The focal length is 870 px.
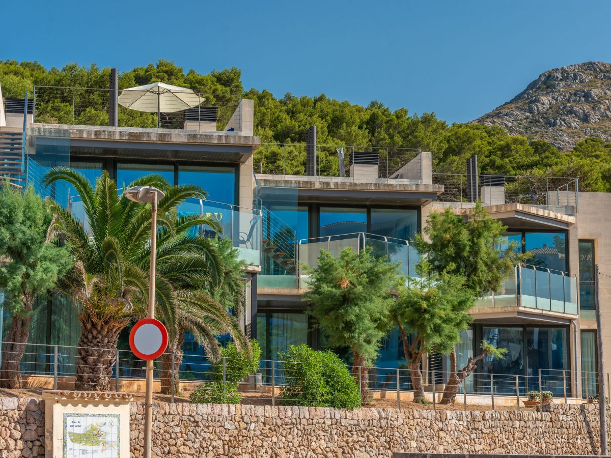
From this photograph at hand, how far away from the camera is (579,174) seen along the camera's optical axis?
49477 mm

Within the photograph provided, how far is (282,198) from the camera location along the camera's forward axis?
2580cm

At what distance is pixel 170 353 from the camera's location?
17932 mm

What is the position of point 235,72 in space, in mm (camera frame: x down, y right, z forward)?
(-9573, -4236, 53171)

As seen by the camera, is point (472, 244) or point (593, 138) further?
point (593, 138)

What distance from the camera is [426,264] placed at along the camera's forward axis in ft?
80.0

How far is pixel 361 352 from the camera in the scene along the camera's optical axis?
22.2 m

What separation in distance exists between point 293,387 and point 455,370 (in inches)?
315

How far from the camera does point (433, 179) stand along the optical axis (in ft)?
149

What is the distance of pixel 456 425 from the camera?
22.6 metres

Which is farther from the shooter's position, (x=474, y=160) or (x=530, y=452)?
(x=474, y=160)

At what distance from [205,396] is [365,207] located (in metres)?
12.4

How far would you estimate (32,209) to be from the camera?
17.7 meters

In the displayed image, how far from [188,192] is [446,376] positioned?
13.0 m

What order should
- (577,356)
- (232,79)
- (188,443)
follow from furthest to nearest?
1. (232,79)
2. (577,356)
3. (188,443)

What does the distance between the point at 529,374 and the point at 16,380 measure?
60.3ft

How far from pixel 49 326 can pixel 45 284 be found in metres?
4.83

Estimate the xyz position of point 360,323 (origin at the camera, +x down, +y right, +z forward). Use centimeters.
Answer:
(241, 140, 2214)

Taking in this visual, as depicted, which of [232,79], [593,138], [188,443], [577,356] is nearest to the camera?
[188,443]

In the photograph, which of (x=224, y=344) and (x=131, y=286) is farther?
(x=224, y=344)

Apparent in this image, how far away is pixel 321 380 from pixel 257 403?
1527 millimetres

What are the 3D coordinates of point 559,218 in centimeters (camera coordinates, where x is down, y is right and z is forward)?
(-37, 909, 3119)

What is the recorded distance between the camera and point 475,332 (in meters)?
30.1
